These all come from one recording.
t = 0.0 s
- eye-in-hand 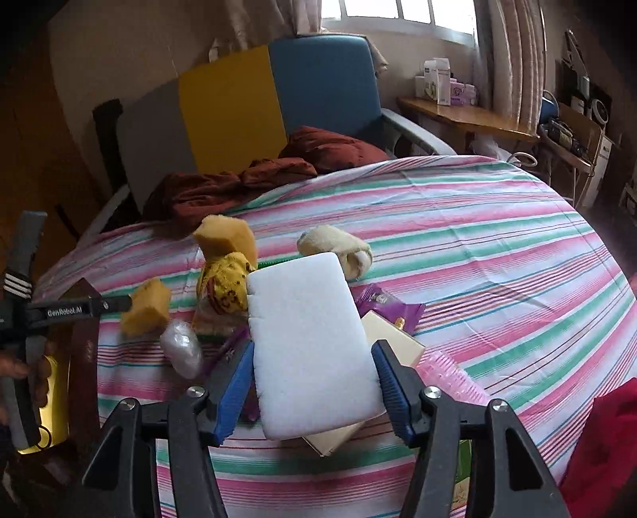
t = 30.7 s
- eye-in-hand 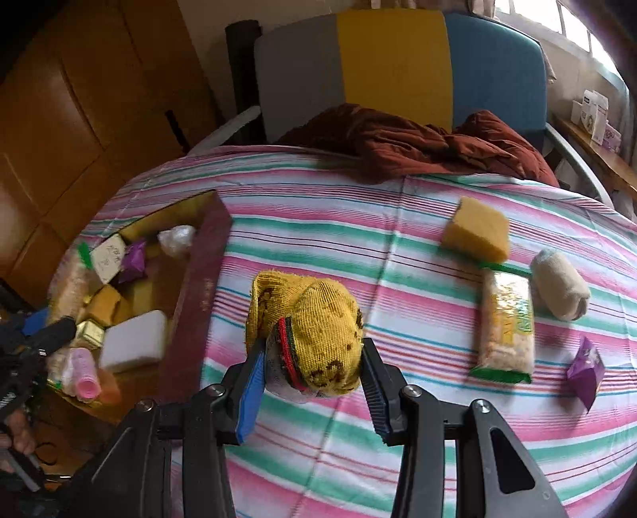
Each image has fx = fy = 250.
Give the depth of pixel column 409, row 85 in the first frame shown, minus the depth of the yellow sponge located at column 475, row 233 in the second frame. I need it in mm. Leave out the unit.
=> 690
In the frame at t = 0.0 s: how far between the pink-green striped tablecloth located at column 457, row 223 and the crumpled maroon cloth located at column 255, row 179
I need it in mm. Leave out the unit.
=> 317
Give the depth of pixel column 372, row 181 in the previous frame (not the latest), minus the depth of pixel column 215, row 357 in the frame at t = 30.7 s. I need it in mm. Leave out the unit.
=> 187
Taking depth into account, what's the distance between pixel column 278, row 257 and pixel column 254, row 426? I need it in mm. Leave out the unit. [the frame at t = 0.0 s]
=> 196
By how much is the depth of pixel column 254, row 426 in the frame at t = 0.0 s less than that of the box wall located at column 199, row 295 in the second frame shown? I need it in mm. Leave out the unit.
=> 34
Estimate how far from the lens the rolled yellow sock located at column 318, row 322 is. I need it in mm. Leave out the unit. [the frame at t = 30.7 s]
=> 102
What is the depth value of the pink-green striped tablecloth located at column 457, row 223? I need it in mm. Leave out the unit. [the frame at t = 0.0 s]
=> 295
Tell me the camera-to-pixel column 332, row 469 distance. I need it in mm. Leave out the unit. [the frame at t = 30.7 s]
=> 128
